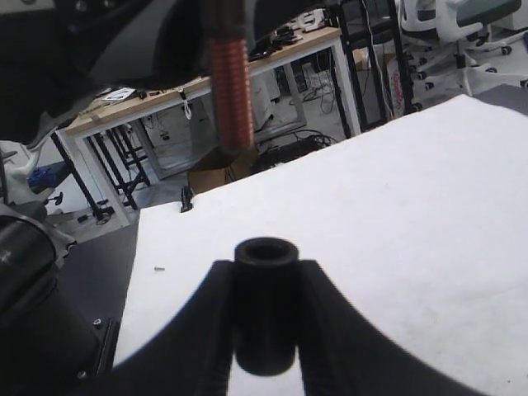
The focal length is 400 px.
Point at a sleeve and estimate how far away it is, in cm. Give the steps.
Location: (266, 308)
Edge pixels: (266, 237), (266, 375)
Apparent size = 375 - 237 = 138 px
Actual size: about 3.6 cm
Distance from the camera = focal length * actual size / apparent size = 400 * 3.6 / 138 = 10.4 cm
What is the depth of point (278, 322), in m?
0.105
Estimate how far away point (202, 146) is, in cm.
299.7
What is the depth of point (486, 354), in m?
0.300
